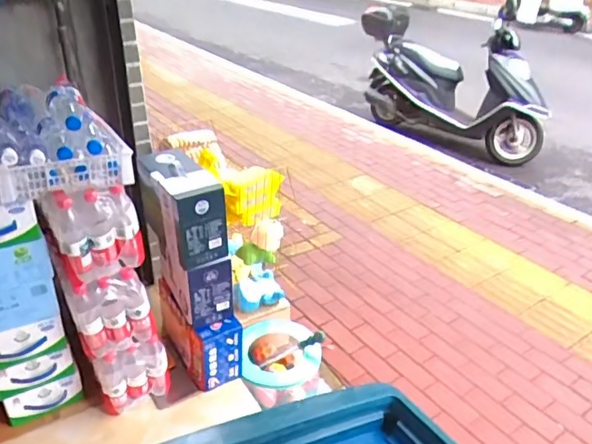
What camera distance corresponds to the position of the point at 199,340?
1430mm

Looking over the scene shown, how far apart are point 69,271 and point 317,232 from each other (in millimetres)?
1711

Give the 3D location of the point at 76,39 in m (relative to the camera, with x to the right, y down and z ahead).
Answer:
(-0.602, -0.499, 1.416)

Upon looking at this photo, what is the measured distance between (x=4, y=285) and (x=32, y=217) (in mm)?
172

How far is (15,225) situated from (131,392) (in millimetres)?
573

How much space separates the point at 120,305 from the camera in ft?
4.129

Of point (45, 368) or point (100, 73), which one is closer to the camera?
point (45, 368)

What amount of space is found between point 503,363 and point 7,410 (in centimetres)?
169.6

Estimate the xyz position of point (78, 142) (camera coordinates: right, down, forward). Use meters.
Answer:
(-0.470, -0.171, 1.116)

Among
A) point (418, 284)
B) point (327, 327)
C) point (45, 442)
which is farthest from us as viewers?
point (418, 284)

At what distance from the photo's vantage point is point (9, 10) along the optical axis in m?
1.312

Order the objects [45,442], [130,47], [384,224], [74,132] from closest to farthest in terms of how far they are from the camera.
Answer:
[74,132] → [45,442] → [130,47] → [384,224]

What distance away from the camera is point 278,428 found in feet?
1.465

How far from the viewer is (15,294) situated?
45.35 inches

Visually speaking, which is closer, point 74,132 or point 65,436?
point 74,132

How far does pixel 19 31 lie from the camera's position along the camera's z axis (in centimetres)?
134.8

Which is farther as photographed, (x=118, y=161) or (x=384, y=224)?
(x=384, y=224)

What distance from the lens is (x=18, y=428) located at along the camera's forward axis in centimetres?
135.8

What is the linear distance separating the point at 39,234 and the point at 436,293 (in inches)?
70.31

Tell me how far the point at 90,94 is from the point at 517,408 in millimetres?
1748

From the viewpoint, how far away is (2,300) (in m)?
1.149

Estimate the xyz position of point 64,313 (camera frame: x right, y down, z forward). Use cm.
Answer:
(-59.2, 23.5, 132.1)

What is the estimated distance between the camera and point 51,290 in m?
1.207
